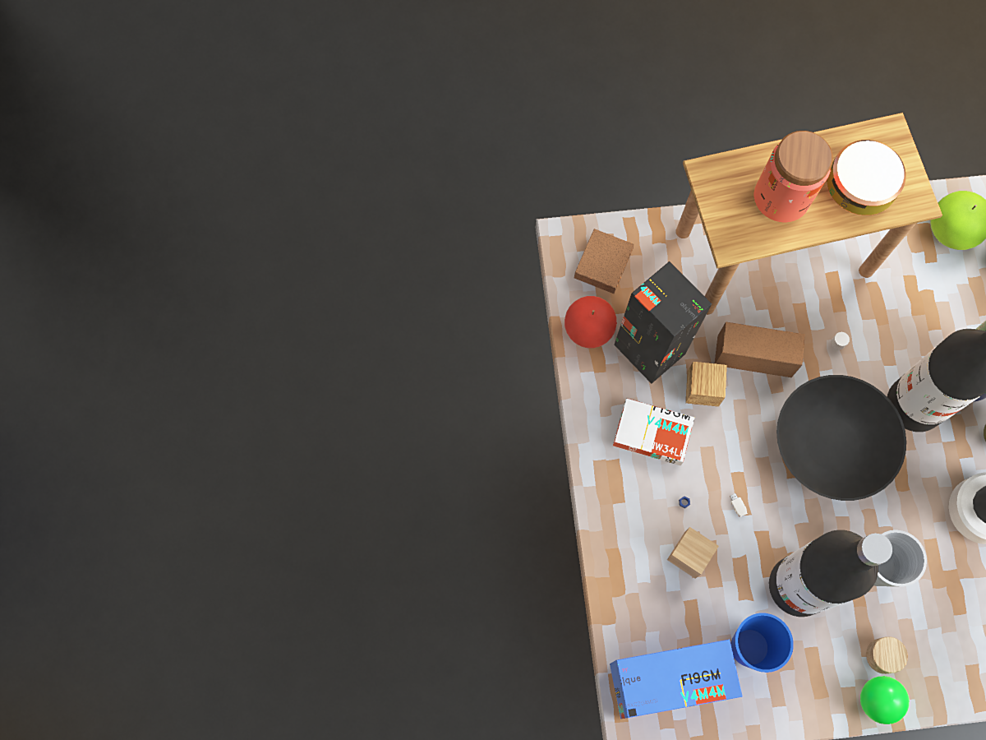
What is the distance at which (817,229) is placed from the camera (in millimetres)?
1395

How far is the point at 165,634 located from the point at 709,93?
4.788 feet

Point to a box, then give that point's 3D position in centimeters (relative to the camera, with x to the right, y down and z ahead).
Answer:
[675,679], at (20.9, 35.3, 135.5)

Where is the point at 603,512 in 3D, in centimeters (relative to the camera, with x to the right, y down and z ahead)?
(13.9, 17.9, 148.8)

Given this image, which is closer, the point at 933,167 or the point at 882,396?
the point at 882,396

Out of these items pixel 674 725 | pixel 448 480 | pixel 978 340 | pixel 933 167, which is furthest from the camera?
pixel 933 167

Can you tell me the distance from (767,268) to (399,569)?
879 millimetres

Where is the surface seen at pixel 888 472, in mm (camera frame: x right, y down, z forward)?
(492, 127, 1475)

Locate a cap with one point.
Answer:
[840,340]

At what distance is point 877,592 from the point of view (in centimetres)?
146.2

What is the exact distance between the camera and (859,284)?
1582 millimetres

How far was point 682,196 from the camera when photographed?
2.309 meters

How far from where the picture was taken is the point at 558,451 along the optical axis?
2.156 meters

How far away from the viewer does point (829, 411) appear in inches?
60.04

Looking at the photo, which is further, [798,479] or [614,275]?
[614,275]

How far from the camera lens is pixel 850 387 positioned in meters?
1.509

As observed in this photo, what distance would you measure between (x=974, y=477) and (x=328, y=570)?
3.620 feet

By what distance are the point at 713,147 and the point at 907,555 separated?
1.127 metres

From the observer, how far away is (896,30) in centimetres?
242.3
